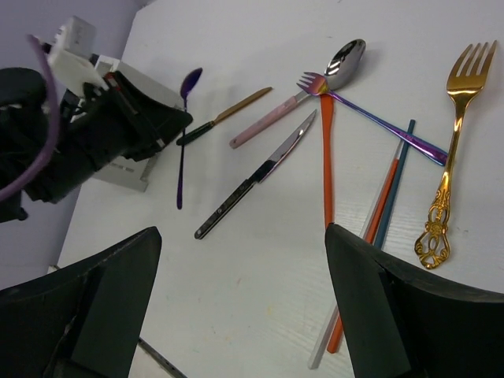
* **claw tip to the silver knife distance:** 24.6 centimetres
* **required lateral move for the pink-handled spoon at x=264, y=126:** Right
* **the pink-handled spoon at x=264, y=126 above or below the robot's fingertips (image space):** Above
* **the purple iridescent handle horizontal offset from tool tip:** 13.4 centimetres to the right
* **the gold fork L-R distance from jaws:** 16.6 centimetres to the right
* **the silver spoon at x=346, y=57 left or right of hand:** Right
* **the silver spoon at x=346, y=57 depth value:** 32.3 centimetres
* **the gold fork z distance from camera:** 24.9 centimetres
